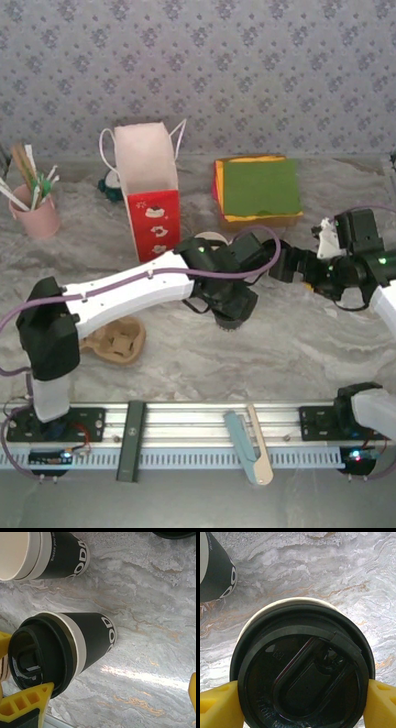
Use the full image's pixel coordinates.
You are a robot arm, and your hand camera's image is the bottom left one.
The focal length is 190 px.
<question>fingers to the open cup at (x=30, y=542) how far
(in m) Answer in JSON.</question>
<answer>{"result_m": 0.158}</answer>
